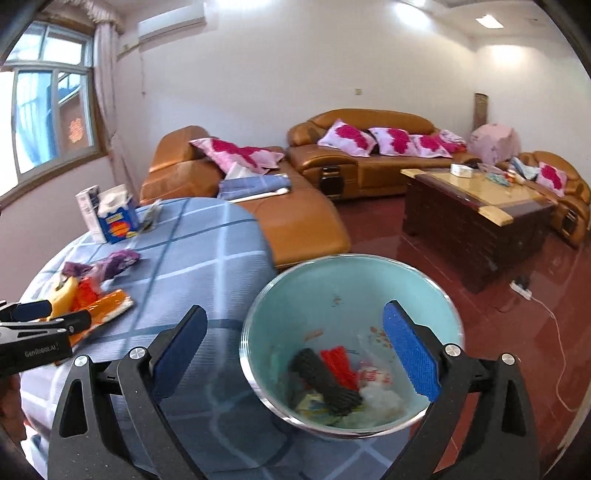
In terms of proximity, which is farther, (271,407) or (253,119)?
(253,119)

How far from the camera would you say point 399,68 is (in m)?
2.203

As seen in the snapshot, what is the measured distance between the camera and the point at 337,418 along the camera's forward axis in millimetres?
240

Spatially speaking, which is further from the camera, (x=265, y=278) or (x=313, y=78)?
(x=313, y=78)

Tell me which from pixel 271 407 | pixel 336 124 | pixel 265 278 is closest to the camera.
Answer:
pixel 271 407

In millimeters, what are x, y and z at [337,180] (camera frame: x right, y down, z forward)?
(370, -512, 1799)

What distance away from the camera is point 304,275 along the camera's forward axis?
28.4cm

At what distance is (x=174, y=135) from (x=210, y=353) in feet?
5.503

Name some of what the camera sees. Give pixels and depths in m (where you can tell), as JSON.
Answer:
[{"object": "power strip", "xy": [522, 292]}, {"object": "turquoise bowl", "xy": [332, 281], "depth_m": 0.303}, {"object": "orange wrapper", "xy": [106, 304], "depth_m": 0.205}, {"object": "wooden coffee table", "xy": [477, 207], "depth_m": 0.781}]

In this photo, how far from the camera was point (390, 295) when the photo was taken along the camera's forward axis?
28.8 centimetres

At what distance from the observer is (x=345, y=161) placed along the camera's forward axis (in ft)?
5.746

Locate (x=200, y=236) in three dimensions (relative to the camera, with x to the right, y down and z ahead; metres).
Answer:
(-0.149, -0.010, 0.351)

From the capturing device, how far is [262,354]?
21.6 cm

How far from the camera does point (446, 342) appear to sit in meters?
0.176

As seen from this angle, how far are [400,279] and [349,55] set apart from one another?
9.975ft

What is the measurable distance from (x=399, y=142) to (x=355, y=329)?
2272mm

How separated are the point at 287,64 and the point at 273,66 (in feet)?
0.539

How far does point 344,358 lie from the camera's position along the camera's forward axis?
13.07 inches
